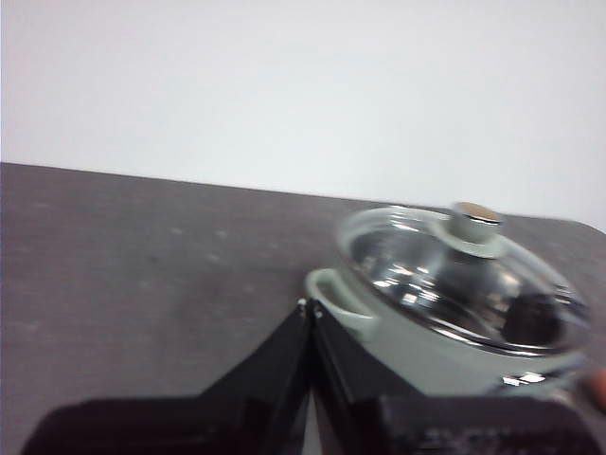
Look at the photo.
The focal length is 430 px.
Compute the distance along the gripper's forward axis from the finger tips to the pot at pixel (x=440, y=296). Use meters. 0.330 m forward.
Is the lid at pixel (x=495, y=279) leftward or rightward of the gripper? Right, that's it.
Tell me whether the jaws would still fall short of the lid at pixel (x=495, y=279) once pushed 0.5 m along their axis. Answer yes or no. No
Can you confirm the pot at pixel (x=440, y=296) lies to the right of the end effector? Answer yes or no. Yes
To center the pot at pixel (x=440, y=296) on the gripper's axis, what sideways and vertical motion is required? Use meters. The alignment correction needed for the pot at pixel (x=440, y=296) in the gripper's frame is 0.153 m right and 0.180 m down.
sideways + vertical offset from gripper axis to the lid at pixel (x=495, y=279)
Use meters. It's 0.206 m right and 0.149 m down in the gripper's frame.
